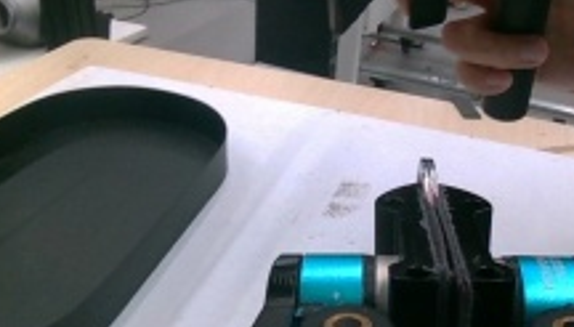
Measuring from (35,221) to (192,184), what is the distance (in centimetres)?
9.8

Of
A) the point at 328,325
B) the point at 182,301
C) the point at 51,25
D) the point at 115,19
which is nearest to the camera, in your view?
the point at 328,325

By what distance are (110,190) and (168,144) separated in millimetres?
70

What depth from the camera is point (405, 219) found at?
3.63 inches

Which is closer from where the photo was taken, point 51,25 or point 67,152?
point 67,152

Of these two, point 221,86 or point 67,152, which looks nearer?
point 67,152

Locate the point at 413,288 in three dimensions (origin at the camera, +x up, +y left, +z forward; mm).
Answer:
(-17, -17, 77)

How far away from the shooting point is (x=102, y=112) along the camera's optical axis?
0.49 m

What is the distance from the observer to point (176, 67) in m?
0.65

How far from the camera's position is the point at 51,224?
377mm

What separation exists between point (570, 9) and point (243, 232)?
9.17 inches

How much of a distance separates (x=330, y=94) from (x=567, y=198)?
0.894ft

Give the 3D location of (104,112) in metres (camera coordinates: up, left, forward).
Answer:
(0.039, 0.143, 0.491)

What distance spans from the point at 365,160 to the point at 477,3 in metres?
0.22

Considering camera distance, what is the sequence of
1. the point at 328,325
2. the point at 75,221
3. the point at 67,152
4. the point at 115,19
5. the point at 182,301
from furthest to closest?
the point at 115,19 → the point at 67,152 → the point at 75,221 → the point at 182,301 → the point at 328,325

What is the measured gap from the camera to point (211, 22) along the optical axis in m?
2.72

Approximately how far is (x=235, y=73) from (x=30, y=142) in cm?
25.0

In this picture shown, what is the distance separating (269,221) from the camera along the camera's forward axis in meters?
0.39

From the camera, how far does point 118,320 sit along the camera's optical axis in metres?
0.31

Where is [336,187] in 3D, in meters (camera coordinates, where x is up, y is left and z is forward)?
(-0.018, -0.038, 0.433)

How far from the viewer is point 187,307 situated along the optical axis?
320mm

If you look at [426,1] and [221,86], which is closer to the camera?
[426,1]

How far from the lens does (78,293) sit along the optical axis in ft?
1.07
